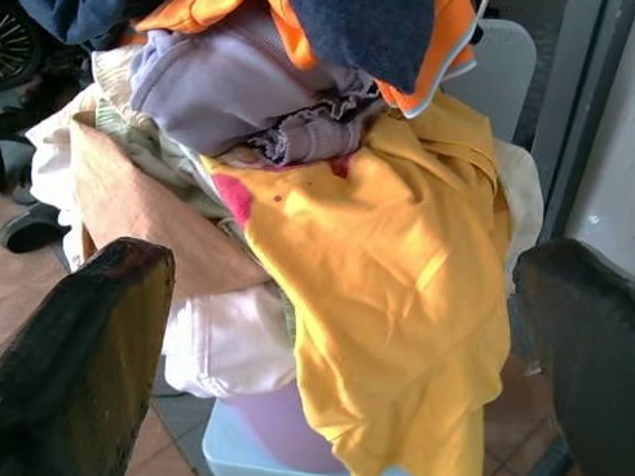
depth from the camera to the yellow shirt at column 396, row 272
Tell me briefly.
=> Around 25.5 cm.
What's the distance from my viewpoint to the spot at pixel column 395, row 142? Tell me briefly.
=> Somewhere near 27.1 cm.
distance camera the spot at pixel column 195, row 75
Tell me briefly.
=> 24.6 cm from the camera.
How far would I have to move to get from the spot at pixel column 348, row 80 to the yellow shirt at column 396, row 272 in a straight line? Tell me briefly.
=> Roughly 9.7 cm.
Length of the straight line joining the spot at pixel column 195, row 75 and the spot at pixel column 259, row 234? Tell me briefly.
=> My estimate is 8.2 cm.
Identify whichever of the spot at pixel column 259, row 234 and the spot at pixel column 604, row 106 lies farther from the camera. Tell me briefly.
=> That's the spot at pixel column 604, row 106.
